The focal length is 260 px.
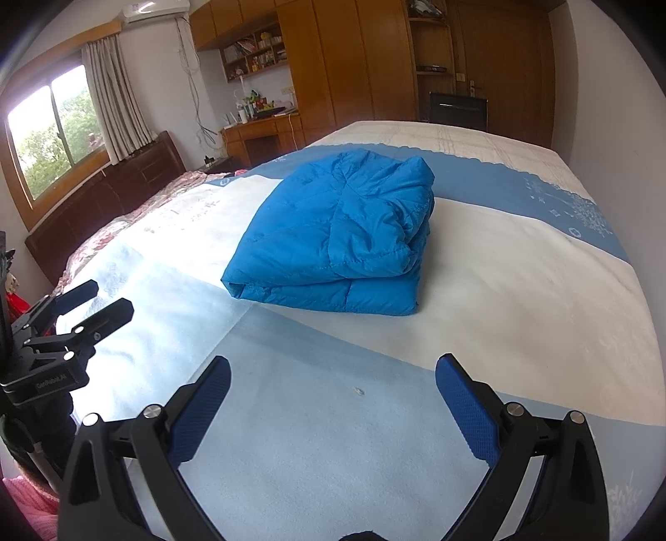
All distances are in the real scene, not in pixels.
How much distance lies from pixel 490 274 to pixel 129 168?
9.063ft

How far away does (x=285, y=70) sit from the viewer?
7.233 ft

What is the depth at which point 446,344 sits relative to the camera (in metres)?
0.225

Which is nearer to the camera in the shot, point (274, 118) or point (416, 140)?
point (416, 140)

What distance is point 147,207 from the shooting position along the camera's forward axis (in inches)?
67.24

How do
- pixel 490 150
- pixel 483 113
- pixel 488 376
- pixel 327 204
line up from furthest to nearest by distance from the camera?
pixel 483 113
pixel 490 150
pixel 327 204
pixel 488 376

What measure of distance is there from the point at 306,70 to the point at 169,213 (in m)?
2.034

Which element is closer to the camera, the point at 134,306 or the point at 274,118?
the point at 134,306

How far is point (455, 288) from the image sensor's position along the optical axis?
271mm

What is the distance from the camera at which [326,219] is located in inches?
11.04

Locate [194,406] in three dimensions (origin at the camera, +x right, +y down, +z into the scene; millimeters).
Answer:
(-47, 42, 70)

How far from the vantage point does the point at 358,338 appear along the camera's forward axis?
9.72 inches

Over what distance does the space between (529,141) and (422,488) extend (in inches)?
119.68

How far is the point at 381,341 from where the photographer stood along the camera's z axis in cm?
24.1

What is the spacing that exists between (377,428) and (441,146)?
0.791m

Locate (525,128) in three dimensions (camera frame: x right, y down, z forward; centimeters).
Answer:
(197.8, -159.4, 168.2)

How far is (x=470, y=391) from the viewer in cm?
7.5
